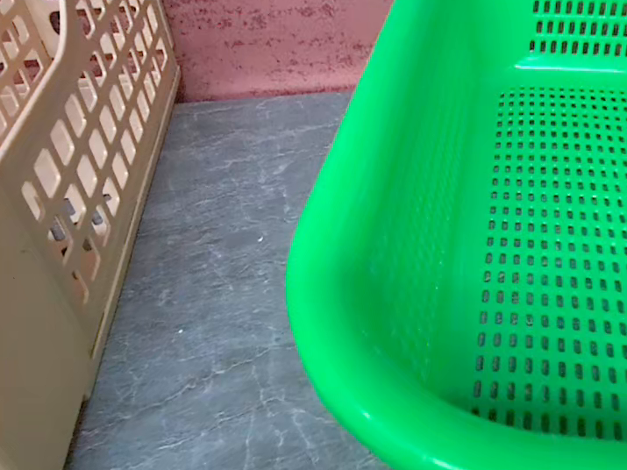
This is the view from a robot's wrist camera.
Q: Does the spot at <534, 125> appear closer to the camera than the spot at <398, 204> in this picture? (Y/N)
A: N.
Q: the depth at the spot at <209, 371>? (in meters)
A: Roughly 0.265 m.
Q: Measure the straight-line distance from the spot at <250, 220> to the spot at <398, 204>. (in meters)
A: Roughly 0.150 m.
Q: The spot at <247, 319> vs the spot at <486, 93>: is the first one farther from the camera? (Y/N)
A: N.
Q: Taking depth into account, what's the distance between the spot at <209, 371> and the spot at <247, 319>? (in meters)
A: Roughly 0.030 m.
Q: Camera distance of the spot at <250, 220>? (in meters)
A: Roughly 0.341 m.
